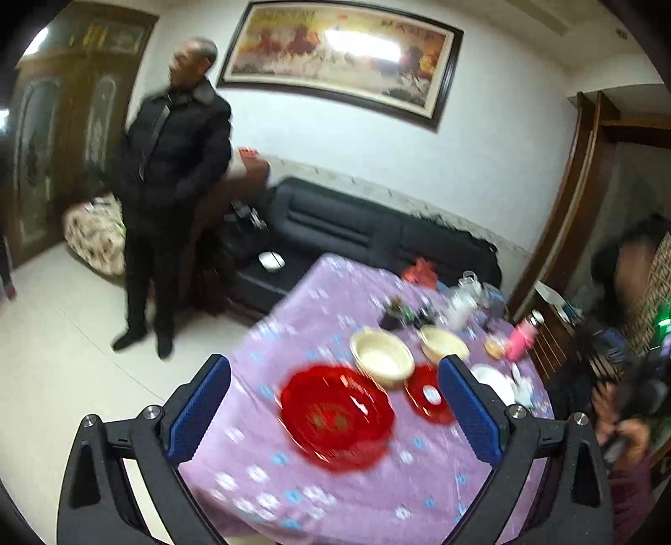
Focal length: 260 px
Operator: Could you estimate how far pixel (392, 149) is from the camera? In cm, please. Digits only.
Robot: 169.5
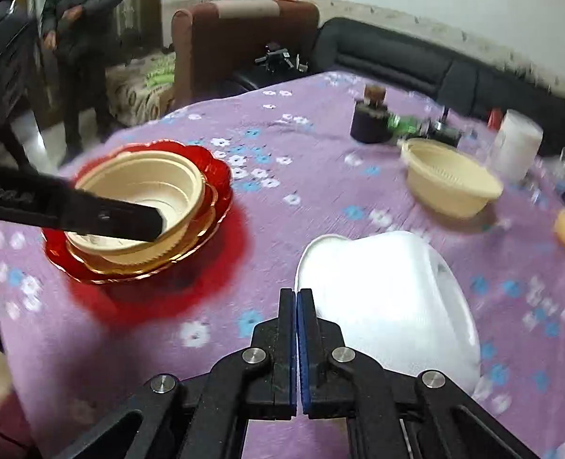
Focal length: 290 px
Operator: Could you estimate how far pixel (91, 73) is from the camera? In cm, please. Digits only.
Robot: 149.6
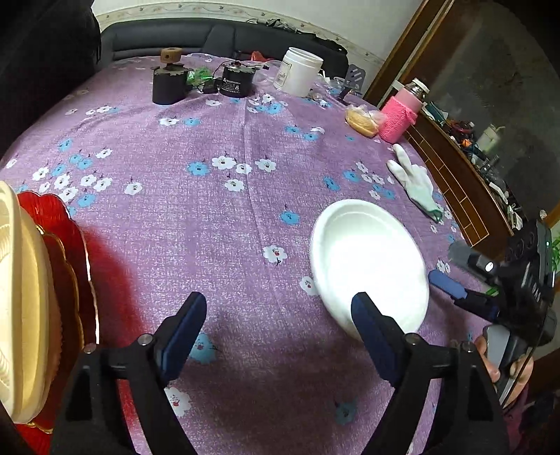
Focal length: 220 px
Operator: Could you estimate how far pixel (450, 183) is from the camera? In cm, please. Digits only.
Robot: 76.3
